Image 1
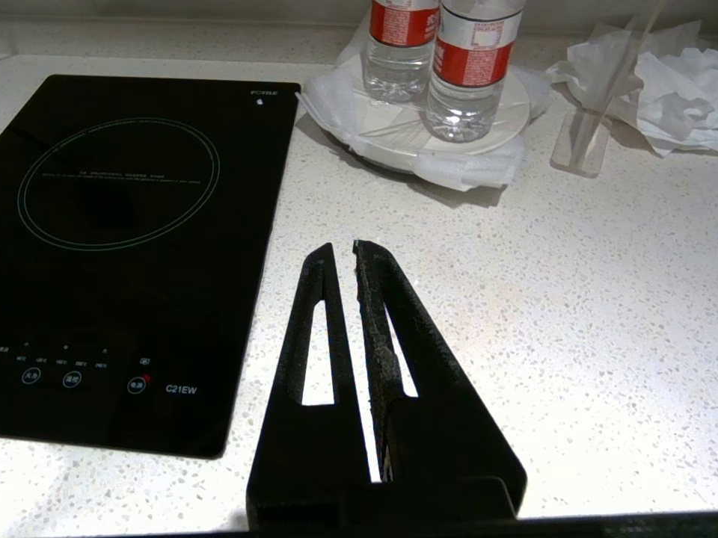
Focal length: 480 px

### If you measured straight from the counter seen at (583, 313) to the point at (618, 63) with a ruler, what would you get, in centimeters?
around 26.6 cm

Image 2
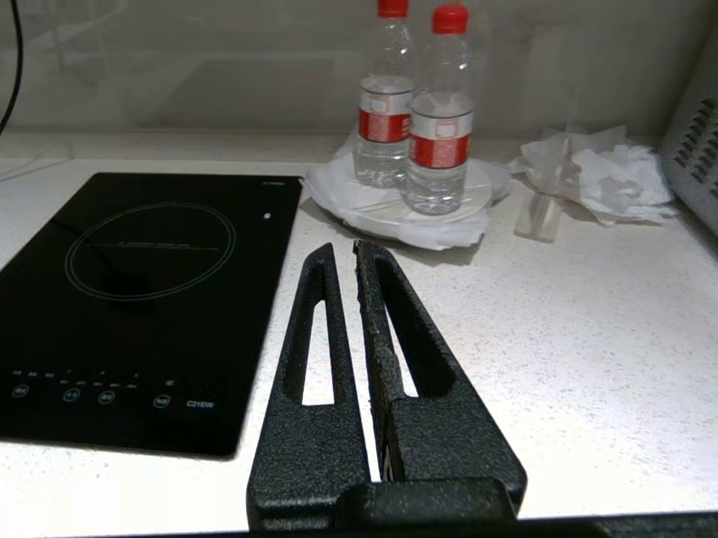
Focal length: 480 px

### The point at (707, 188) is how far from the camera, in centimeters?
around 54.8 cm

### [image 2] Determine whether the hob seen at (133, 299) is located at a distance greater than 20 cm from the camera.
yep

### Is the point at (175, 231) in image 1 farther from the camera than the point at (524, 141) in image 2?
nope

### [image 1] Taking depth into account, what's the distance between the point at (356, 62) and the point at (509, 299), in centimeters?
around 30.4 cm

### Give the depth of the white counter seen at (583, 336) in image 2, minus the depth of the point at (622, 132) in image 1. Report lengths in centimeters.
-7.3 cm

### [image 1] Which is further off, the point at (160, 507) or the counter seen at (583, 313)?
the counter seen at (583, 313)

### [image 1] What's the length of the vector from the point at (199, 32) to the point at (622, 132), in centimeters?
around 47.9 cm

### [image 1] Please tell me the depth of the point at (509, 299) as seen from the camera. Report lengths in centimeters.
around 37.9 cm

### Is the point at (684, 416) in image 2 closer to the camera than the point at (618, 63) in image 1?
yep

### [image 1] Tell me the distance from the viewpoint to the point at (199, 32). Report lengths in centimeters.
around 55.9 cm

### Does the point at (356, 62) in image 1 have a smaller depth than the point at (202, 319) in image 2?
nope

